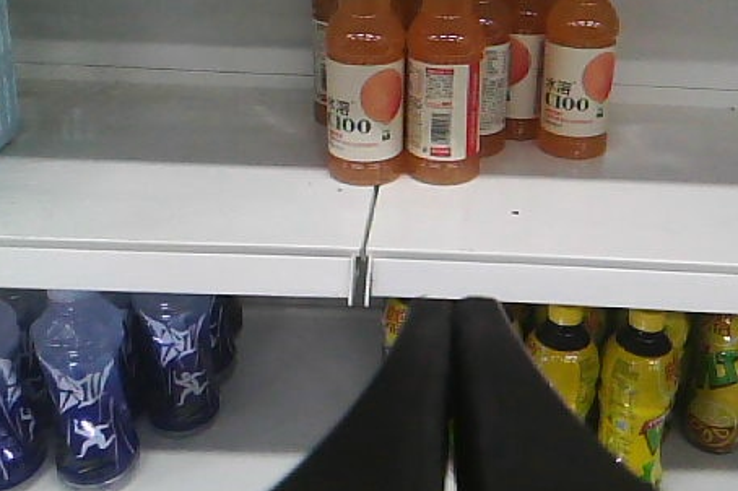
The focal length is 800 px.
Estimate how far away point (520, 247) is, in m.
0.585
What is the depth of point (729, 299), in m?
0.575
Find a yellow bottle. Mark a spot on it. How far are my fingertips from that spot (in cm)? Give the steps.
Where the fingertips would meet: pixel (448, 358), depth: about 12.0 cm
Yellow bottle: pixel (639, 369), depth: about 68.1 cm
Forward = object depth - fingertip depth = 68.1 - 12.0 = 56.1 cm
Right of the fingertips: about 16.1 cm
Down from the fingertips: about 14.9 cm
Total distance = sqrt(forward^2 + right^2 + down^2) = sqrt(56.1^2 + 16.1^2 + 14.9^2) = 60.2 cm
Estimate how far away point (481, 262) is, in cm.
57.3
